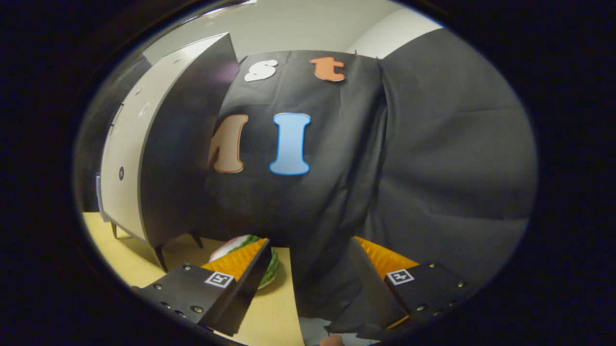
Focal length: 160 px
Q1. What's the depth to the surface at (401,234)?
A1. about 549 mm

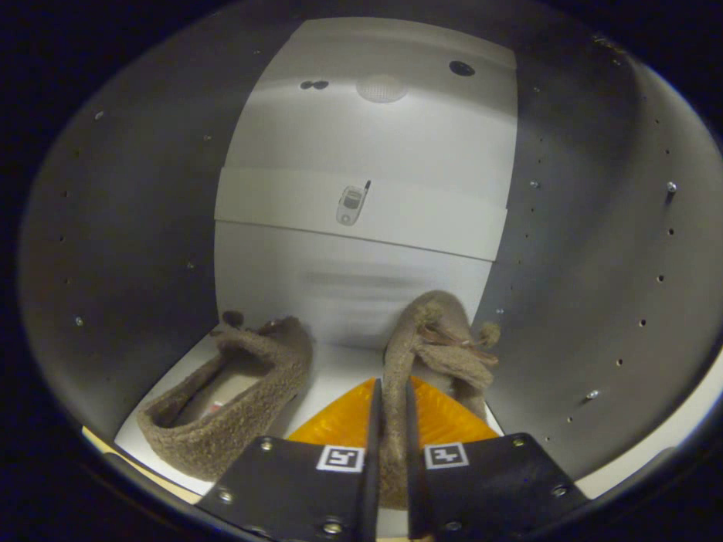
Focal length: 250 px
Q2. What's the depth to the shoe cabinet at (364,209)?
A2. about 261 mm

